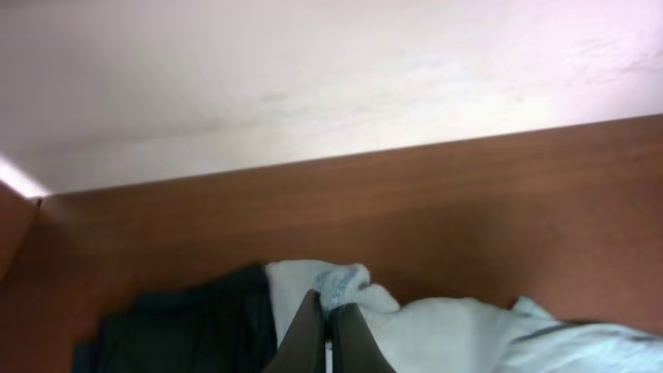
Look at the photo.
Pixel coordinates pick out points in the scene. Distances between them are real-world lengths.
As the crow flies, the spot at x=600, y=116 to the spot at x=338, y=261 is sixty-three centimetres.
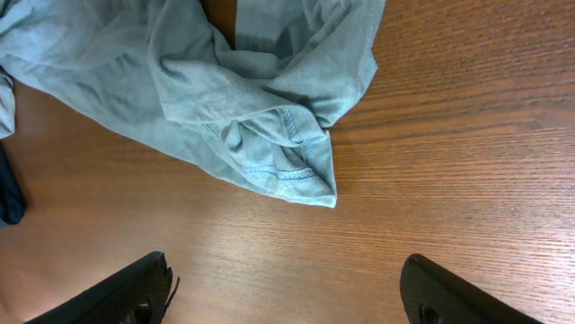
As the crow flies, the spot at x=248, y=79 to the spot at x=155, y=309 is fourteen centimetres.
